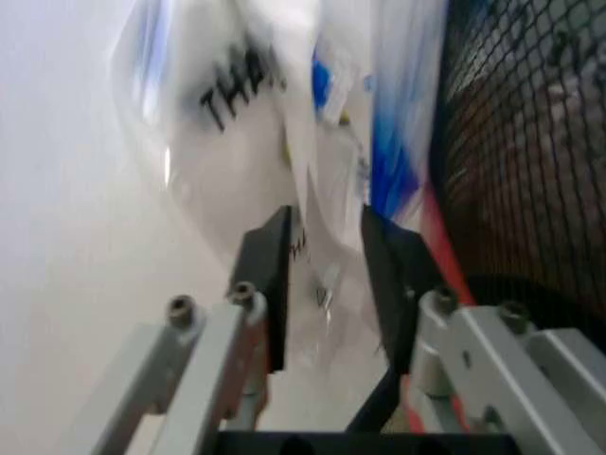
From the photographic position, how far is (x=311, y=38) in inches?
8.68

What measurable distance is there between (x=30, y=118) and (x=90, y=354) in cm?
15.4

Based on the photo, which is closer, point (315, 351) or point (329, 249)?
point (329, 249)

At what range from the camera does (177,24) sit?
260mm

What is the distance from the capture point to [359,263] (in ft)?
0.92

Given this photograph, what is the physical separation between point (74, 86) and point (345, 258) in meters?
0.25

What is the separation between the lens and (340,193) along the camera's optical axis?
0.991 ft

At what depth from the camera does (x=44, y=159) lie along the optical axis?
240 millimetres

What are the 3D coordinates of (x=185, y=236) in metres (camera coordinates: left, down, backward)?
(0.114, 0.003, -0.301)

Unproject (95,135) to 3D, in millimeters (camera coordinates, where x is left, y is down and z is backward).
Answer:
(173, -62, -255)

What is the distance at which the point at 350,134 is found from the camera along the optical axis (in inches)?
13.70

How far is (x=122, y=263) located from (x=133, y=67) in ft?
0.42

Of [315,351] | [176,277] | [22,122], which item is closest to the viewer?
[22,122]

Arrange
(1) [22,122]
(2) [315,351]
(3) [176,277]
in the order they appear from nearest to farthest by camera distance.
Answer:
(1) [22,122], (3) [176,277], (2) [315,351]

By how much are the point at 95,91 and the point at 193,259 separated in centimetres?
13.7

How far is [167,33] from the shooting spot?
0.26 meters

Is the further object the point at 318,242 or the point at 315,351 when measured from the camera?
the point at 315,351

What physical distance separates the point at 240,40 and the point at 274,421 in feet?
1.08

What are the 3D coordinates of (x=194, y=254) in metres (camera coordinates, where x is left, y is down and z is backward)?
(0.107, 0.016, -0.307)

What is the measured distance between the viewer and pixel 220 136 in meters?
0.27

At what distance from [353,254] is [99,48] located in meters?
0.25

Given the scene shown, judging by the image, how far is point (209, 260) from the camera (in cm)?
31.5

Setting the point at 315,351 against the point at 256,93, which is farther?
the point at 315,351
